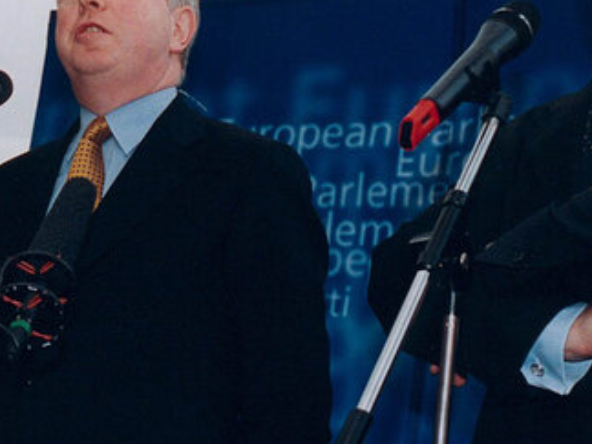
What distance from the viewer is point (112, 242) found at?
94.9 inches

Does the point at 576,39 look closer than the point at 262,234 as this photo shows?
No

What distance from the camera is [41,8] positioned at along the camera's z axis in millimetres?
6816

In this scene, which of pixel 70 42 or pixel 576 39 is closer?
pixel 70 42

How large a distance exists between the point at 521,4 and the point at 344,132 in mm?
1503

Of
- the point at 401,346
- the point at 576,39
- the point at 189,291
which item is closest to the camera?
the point at 401,346

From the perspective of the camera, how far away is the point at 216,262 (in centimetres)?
244

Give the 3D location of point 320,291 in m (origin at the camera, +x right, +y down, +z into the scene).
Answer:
(0.04, 0.11, 2.43)

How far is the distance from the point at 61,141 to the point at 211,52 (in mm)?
1255

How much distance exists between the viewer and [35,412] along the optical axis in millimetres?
2342

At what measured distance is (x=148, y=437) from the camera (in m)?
2.30

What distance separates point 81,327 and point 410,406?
125 centimetres

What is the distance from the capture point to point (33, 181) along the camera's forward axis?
2.65 m

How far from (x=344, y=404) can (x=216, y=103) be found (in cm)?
83

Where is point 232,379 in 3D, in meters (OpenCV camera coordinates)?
(-0.10, 0.24, 2.40)

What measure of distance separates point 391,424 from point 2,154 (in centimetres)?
352

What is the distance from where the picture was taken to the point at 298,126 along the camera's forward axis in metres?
3.76

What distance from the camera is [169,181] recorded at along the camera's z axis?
247 centimetres

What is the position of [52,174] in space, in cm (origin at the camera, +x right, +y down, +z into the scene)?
(-42, -8, 265)

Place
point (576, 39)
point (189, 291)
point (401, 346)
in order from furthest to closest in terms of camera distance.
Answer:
point (576, 39), point (189, 291), point (401, 346)

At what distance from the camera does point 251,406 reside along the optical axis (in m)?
2.35

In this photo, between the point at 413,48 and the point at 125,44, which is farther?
the point at 413,48

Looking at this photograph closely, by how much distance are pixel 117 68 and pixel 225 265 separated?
426mm
